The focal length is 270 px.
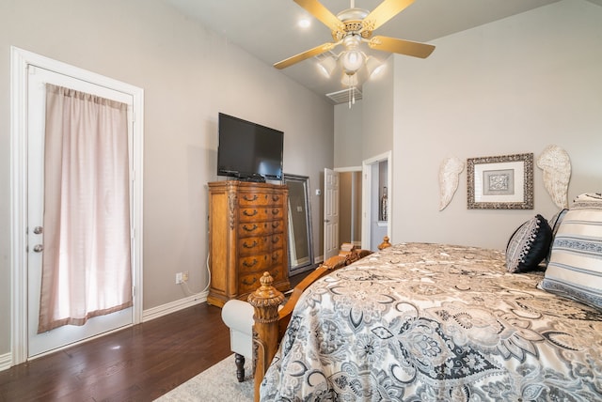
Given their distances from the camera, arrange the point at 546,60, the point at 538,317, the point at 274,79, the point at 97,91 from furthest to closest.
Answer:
1. the point at 274,79
2. the point at 546,60
3. the point at 97,91
4. the point at 538,317

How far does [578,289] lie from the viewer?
104 centimetres

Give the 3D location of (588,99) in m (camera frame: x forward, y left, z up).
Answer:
(2.68, -2.88, 1.02)

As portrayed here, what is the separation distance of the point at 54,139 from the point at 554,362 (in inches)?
125

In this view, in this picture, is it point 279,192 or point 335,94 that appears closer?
point 279,192

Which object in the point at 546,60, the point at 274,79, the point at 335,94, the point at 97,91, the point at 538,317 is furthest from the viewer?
the point at 335,94

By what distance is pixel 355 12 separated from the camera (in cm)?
177

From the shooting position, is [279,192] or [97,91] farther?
[279,192]

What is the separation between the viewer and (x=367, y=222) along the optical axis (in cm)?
473

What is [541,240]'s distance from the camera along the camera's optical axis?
1487 mm

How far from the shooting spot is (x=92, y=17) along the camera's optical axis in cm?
238

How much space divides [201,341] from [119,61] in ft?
8.97

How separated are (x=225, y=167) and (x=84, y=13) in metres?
1.82

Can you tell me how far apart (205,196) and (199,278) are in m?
1.01

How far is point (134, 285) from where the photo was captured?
2.68m

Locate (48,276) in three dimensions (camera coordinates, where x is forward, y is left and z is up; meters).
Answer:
(2.09, 1.97, -0.59)

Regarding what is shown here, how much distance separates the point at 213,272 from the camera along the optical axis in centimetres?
328

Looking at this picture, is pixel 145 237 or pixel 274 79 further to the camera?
pixel 274 79

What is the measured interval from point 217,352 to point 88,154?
2.02 meters

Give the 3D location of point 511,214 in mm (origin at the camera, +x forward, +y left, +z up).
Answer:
(3045, -2395, -155)

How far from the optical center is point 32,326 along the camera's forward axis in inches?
80.8

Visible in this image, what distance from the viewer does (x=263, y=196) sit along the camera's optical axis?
11.3ft

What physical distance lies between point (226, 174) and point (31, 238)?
1814mm
